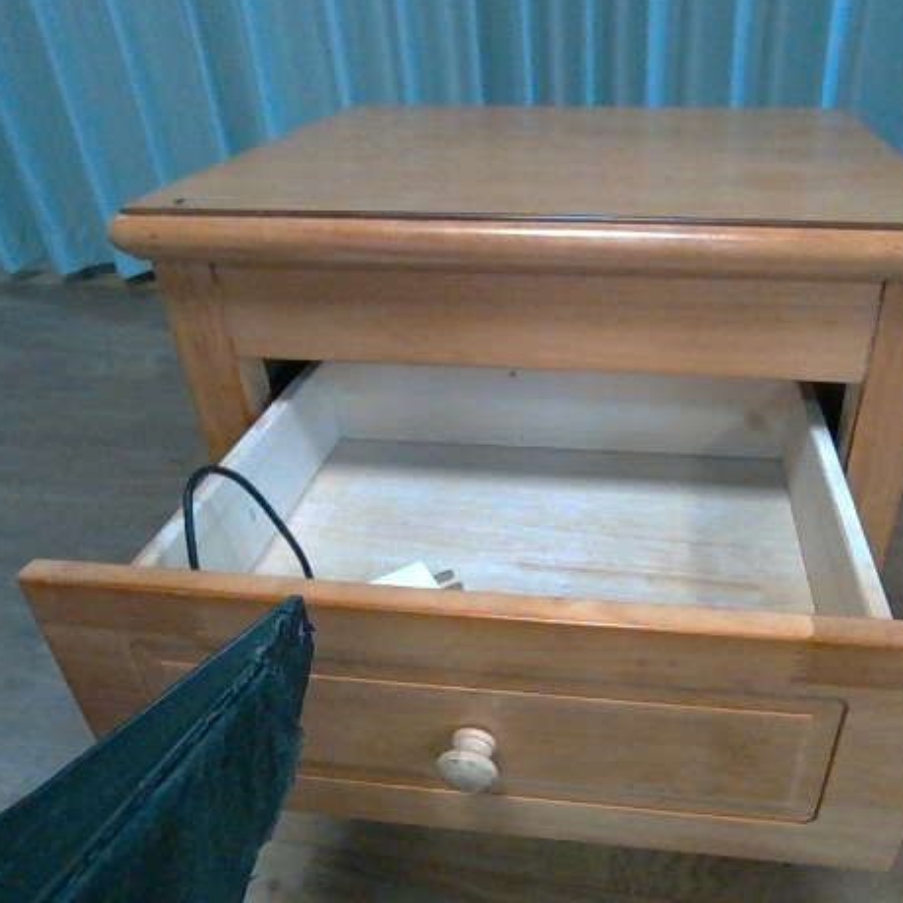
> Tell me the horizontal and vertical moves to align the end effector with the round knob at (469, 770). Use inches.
left by 1.7 inches, then down by 7.8 inches
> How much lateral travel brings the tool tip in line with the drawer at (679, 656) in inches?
right by 1.5 inches
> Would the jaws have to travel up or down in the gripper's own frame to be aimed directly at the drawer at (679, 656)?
down
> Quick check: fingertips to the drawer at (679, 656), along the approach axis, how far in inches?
approx. 5.3 inches
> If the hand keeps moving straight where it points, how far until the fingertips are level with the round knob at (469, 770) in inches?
approx. 4.9 inches
